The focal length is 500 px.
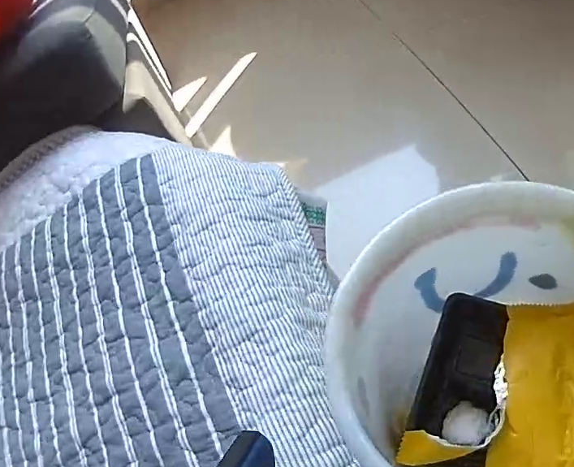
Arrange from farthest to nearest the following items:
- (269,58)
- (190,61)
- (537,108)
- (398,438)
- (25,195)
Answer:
(190,61), (269,58), (537,108), (25,195), (398,438)

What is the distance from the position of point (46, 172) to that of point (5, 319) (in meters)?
0.169

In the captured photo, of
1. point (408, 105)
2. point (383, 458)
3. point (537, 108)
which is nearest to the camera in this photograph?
point (383, 458)

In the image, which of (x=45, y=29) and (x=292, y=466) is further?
(x=45, y=29)

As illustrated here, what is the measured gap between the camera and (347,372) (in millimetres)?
231

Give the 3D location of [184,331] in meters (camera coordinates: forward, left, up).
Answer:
(0.323, 0.069, -0.062)

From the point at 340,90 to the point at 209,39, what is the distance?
0.468 m

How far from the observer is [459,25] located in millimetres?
867

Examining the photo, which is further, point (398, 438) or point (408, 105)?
point (408, 105)

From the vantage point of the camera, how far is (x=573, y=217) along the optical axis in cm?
24.3

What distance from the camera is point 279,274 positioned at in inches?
13.34

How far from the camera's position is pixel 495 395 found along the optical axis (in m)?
0.272

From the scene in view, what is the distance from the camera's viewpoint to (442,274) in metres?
0.301

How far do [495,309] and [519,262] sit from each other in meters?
0.034

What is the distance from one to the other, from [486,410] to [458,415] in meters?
0.018

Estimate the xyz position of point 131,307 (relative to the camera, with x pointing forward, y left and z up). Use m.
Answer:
(0.353, 0.116, -0.049)

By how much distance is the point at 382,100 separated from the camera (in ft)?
2.621

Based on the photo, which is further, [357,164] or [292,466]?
[357,164]

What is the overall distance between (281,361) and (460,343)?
0.378 feet

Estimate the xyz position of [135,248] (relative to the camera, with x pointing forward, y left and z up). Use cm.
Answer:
(38.2, 12.0, -0.8)

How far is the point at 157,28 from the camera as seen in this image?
4.308 ft

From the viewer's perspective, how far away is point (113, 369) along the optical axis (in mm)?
329

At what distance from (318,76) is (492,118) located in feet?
1.111
